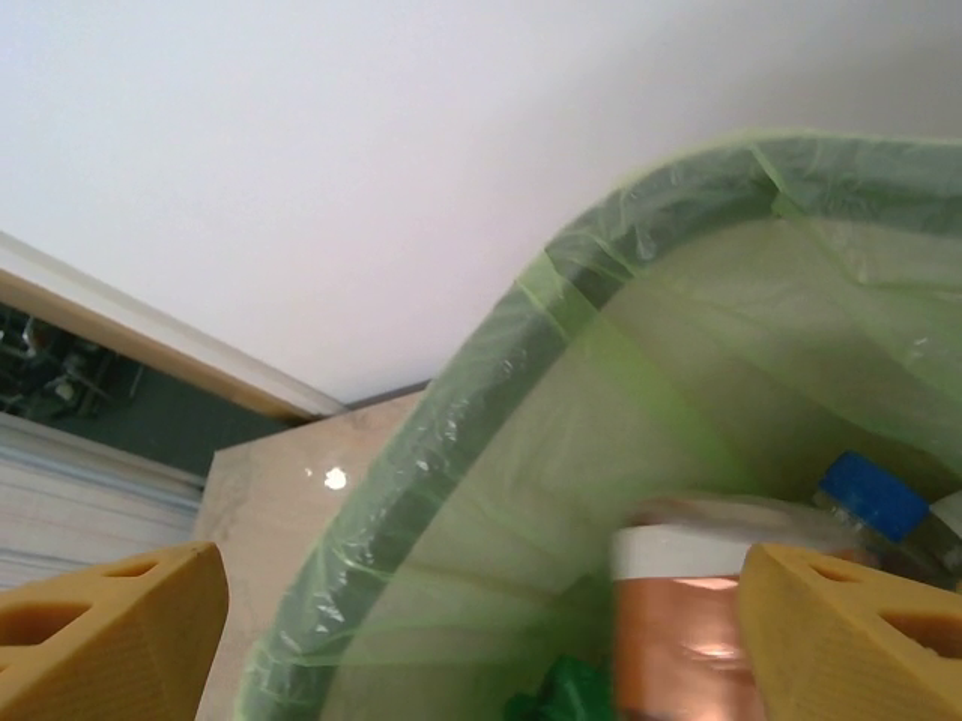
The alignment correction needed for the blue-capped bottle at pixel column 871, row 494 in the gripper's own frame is 14.1 centimeters right and 6.8 centimeters down.
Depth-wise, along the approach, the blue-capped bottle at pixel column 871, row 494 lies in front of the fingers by 10.1 centimeters.
